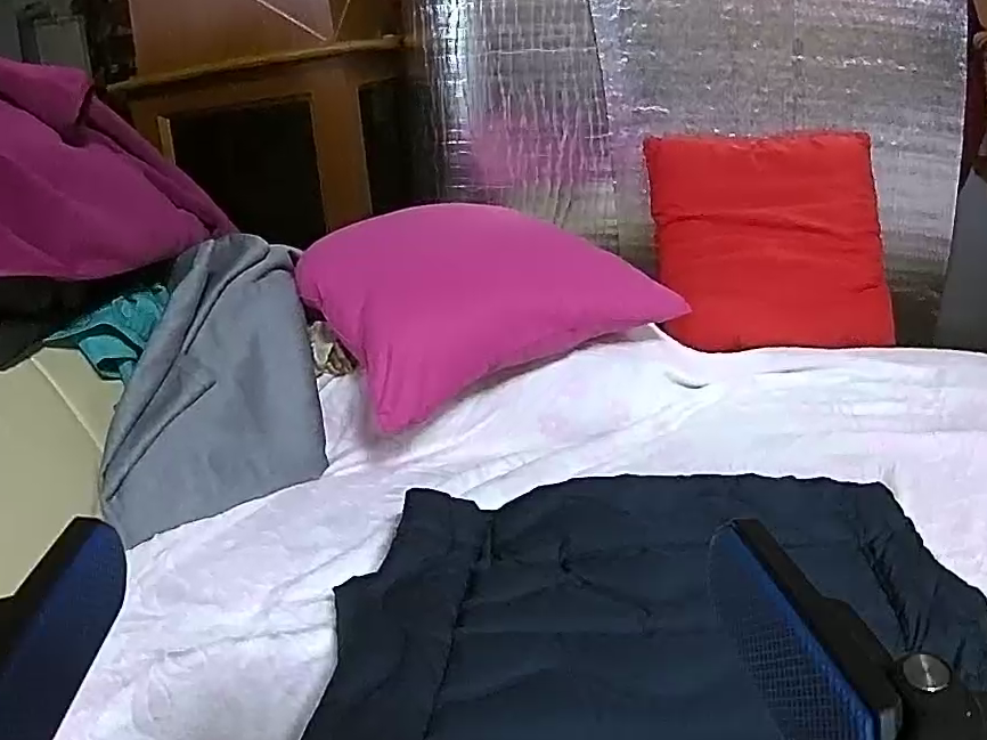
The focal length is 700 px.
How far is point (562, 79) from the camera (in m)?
1.185
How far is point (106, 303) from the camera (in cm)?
80.7
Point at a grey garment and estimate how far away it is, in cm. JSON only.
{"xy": [218, 419], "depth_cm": 80.2}
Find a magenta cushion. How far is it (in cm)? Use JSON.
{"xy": [433, 295], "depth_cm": 79.4}
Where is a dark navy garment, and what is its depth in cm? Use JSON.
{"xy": [540, 671], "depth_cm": 42.0}
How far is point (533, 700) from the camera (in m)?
0.398
